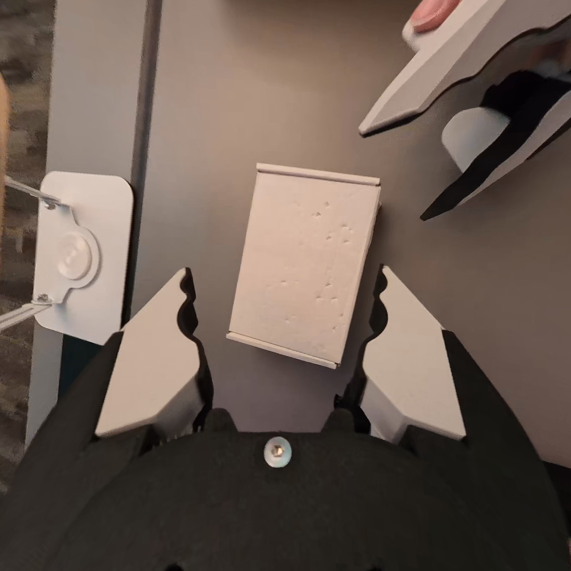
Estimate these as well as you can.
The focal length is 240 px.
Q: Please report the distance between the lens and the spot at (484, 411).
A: 61 mm
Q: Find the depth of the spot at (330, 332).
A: 199 mm
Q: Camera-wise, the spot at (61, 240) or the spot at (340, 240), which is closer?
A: The spot at (340, 240)
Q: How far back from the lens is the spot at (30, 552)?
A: 41 mm
